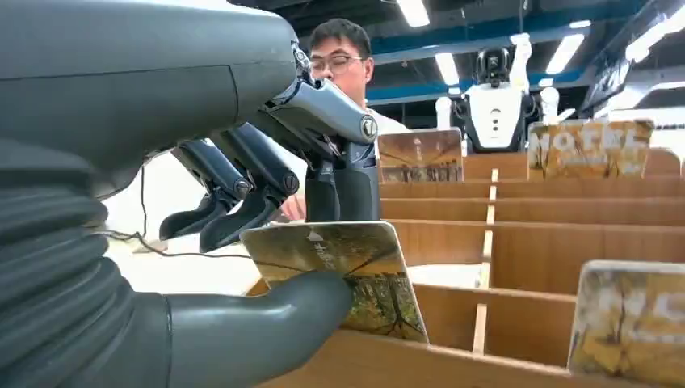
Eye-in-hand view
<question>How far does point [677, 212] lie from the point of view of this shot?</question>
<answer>I'd say 16 centimetres.</answer>
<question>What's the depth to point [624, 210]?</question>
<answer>Roughly 17 centimetres.</answer>
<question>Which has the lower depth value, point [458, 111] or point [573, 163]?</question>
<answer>Point [573, 163], I think.</answer>
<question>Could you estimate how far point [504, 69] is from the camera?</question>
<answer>Maybe 207 centimetres.</answer>
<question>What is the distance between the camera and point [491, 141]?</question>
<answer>About 200 centimetres from the camera.</answer>
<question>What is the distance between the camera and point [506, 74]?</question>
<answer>It's about 205 centimetres away.</answer>
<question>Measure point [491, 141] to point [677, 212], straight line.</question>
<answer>I'd say 199 centimetres.</answer>
